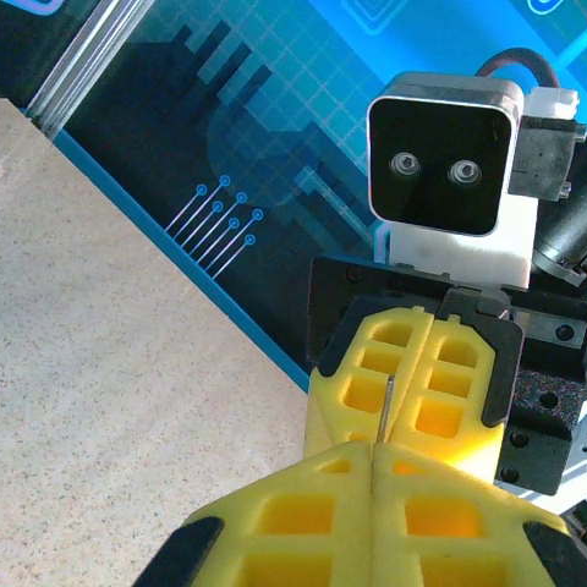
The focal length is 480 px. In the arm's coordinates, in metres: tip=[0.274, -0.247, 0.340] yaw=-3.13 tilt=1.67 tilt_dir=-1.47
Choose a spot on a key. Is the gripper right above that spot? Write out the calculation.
Key: pixel (389, 389)
Where the gripper would land: below the picture
Error right in the picture ≈ 0.000 m
Error up in the picture ≈ 0.023 m
Picture right, in the arm's axes = (cos(yaw), sin(yaw)) = (cos(-3.13), sin(-3.13)) = (-1.000, -0.012)
Picture up, in the arm's axes = (-sin(yaw), cos(yaw)) = (0.012, -1.000)
Move = error right × picture right + error up × picture up = 0.000 × (-1.000, -0.012) + 0.023 × (0.012, -1.000) = (0.000, -0.023) m
Target = tip + move = (0.274, -0.247) + (0.000, -0.023) = (0.274, -0.270) m
Distance to move = √(0.000² + (-0.023)²) = 0.023 m
Lined up (within 0.02 m)? 0.023 ≥ 0.02, so no
